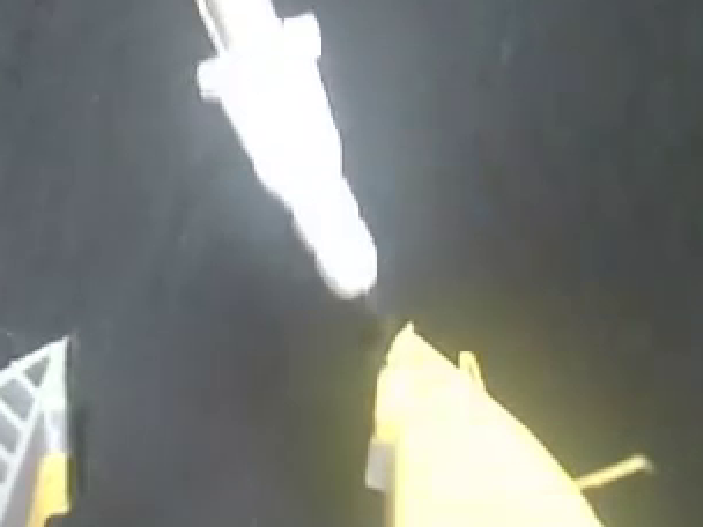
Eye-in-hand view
What's the z-distance of pixel (x=107, y=394) from the camera? Reply in plain English. 159 millimetres or so.
Q: distance between pixel (x=634, y=294) and pixel (x=1, y=58)? Reply in plain English. About 105 millimetres.
Which has the larger depth value, pixel (x=1, y=58) or pixel (x=560, y=444)? Reply in plain English. Pixel (x=560, y=444) lies farther out.
